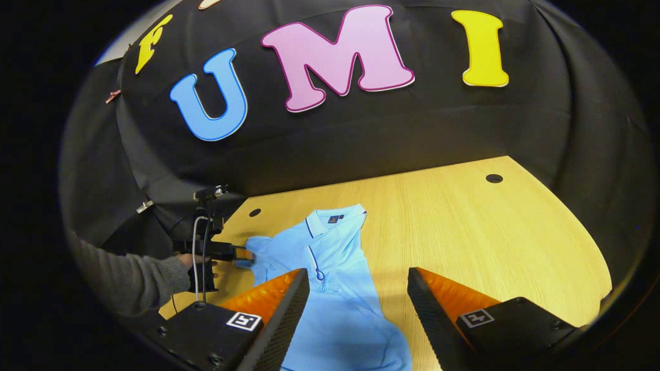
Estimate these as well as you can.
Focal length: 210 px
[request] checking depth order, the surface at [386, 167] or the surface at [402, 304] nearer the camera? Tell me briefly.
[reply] That's the surface at [402, 304].
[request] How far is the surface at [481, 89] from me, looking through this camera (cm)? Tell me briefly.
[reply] Roughly 38.8 centimetres.
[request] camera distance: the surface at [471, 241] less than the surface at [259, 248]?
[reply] Yes
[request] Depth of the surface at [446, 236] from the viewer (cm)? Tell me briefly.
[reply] That's 33.9 centimetres.
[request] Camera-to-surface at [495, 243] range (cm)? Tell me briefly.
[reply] Roughly 26.4 centimetres.
